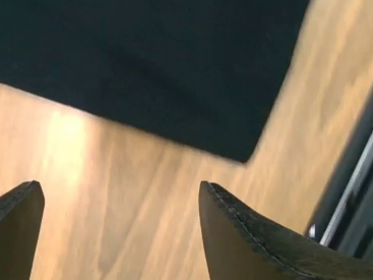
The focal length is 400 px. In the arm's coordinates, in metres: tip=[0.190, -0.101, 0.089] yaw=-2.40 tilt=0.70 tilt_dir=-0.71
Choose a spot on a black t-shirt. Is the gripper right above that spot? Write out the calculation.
Black t-shirt: at (112, 9)
Going straight down, the gripper lands at: (139, 148)
Offset right in the image ~ -0.013 m
Offset up in the image ~ 0.074 m
Image right, in the arm's axes = (cos(yaw), sin(yaw)) = (cos(-2.40), sin(-2.40)) = (-0.737, -0.675)
Image up, in the arm's axes = (-sin(yaw), cos(yaw)) = (0.675, -0.737)
Move = offset right * image right + offset up * image up = -0.013 * (-0.737, -0.675) + 0.074 * (0.675, -0.737) = (0.060, -0.046) m
Goal = tip + move = (0.190, -0.101) + (0.060, -0.046) = (0.250, -0.147) m
Length of the move = sqrt(0.060**2 + (-0.046)**2) = 0.076 m
Lined up (within 0.02 m)? 0.076 >= 0.02, so no
